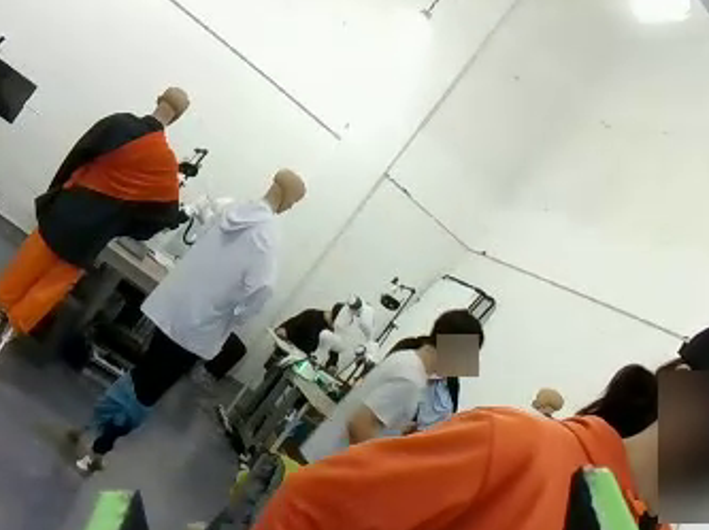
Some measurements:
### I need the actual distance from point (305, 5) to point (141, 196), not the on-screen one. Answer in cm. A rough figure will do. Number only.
353

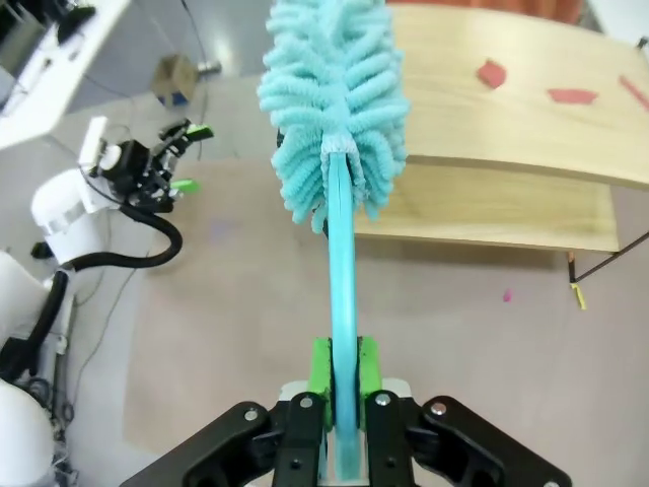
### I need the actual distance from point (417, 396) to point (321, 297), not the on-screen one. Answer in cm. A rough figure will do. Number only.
22

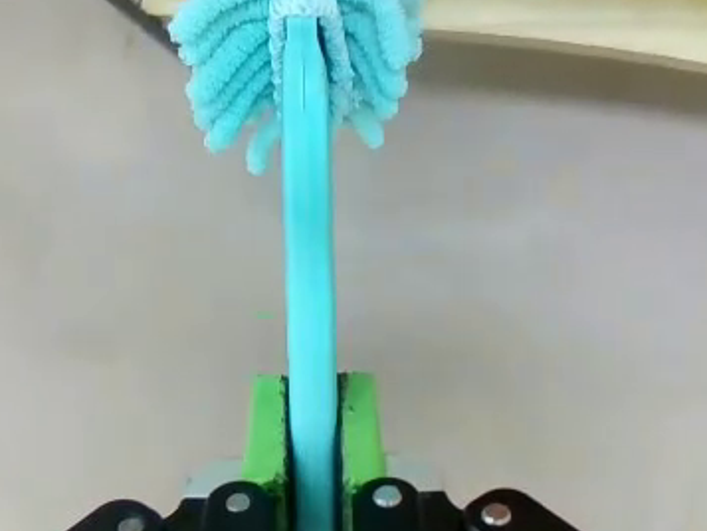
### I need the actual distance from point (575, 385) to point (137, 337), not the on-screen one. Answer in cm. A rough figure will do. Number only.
29

